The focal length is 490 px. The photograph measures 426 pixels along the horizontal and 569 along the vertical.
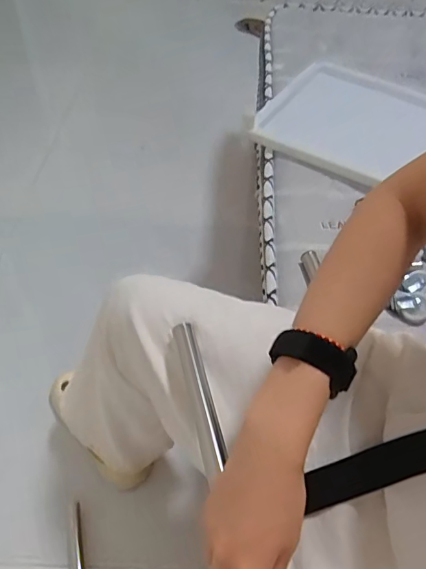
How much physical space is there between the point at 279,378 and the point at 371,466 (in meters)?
0.121

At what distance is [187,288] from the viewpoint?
56.0cm

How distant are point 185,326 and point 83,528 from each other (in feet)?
1.796

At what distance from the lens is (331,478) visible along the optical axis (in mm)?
399

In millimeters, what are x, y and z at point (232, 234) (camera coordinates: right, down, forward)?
(61, -149, 1468)

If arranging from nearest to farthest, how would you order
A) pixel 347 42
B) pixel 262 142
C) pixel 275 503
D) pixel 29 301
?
pixel 275 503, pixel 262 142, pixel 347 42, pixel 29 301

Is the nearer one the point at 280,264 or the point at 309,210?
the point at 280,264

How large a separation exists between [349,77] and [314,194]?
0.388 metres

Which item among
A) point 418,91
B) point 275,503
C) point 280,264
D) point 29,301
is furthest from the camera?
point 29,301

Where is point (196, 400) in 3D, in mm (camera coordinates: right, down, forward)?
(-15, 111, 467)

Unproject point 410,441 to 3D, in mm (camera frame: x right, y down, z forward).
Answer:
(158, 125, 381)

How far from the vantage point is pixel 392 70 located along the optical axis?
105.4 cm

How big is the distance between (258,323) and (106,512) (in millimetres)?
560

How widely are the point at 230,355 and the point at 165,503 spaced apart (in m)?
0.540

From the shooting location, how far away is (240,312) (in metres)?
0.524

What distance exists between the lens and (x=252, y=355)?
0.491 meters

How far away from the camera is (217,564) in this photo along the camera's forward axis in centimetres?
34.1

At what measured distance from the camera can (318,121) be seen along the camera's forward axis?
90.6 centimetres

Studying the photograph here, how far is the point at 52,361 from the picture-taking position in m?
1.512

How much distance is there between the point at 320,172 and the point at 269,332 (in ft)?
1.340

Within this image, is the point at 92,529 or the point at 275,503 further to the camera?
the point at 92,529

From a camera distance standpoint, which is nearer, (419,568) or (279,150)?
(419,568)

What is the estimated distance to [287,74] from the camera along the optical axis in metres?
1.039
